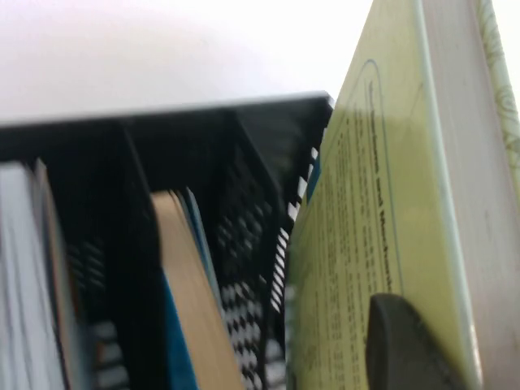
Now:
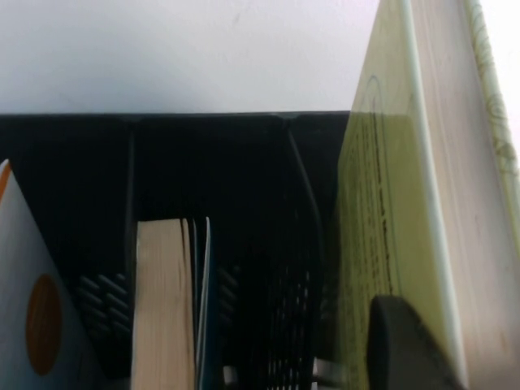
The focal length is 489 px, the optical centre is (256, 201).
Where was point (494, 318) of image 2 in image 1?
moved
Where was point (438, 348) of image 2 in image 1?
on the gripper
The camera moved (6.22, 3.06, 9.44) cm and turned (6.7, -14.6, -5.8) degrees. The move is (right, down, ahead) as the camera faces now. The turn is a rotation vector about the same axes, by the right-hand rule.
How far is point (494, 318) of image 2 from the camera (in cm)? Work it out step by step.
Match in image 1: it moved, so can't triangulate
Estimated depth ~ 8.8 cm
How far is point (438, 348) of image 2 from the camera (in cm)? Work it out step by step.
Match in image 1: it moves with the camera, so can't triangulate
Estimated depth ~ 8.9 cm
